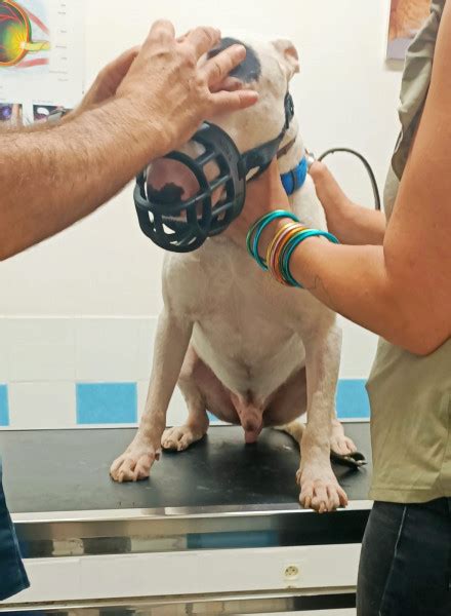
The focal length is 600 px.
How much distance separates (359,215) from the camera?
123 centimetres

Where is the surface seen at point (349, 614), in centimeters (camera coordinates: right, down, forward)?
(22, 55, 109)

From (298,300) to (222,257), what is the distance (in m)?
0.16

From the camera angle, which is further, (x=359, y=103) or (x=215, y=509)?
(x=359, y=103)

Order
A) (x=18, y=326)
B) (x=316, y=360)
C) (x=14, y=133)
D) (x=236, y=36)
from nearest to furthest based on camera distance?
(x=14, y=133)
(x=236, y=36)
(x=316, y=360)
(x=18, y=326)

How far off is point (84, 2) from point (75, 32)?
9 cm

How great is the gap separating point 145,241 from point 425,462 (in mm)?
1356

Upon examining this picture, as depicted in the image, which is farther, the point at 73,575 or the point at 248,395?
the point at 248,395

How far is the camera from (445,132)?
55 centimetres

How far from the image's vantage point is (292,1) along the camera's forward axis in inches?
72.2

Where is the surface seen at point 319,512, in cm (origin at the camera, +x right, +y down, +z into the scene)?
(16, 35, 103)

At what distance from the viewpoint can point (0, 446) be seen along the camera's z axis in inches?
54.6

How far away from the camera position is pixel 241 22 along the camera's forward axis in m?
1.82

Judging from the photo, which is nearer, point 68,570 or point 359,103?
point 68,570

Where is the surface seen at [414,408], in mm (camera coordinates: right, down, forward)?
(207, 109, 662)

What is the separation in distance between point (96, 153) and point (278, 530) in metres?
0.70

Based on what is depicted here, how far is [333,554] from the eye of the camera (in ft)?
3.45

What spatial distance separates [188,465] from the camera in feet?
4.14

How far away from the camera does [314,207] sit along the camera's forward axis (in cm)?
115

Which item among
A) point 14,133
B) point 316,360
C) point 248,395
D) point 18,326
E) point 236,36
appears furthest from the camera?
point 18,326

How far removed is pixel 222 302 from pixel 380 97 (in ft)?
3.64

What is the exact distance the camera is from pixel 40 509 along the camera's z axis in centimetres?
101

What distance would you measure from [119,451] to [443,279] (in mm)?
944
